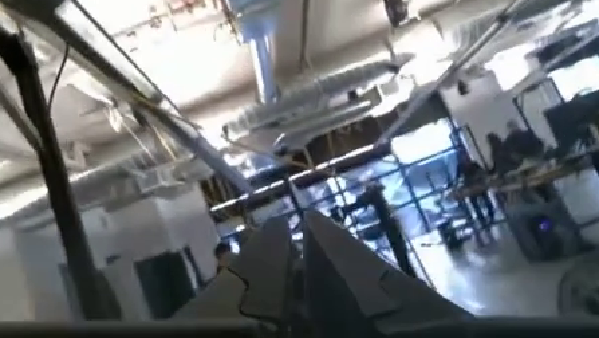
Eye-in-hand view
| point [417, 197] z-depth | 5.01 m |
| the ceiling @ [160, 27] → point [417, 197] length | 3.36 m |
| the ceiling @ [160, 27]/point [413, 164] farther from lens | point [413, 164] |
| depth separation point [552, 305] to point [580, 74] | 1.12 m |
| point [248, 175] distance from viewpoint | 4.96 m |
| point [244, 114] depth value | 4.51 m |
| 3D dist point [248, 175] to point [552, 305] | 3.06 m |
